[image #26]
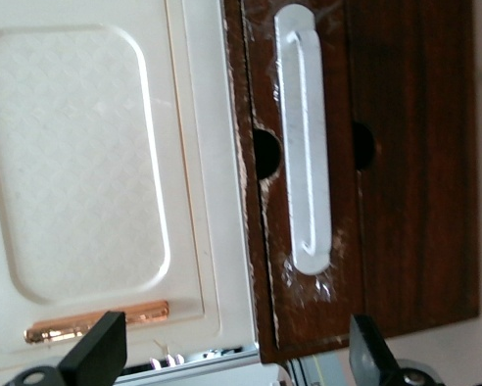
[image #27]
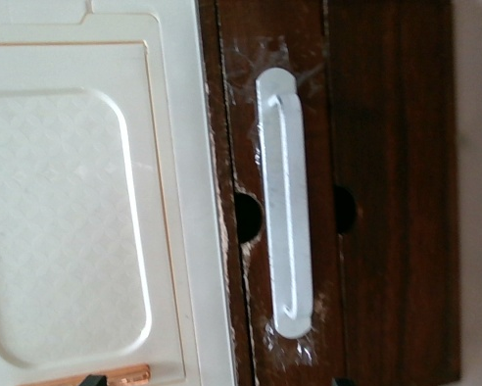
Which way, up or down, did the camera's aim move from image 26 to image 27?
Up.

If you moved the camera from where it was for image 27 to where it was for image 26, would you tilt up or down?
Down.

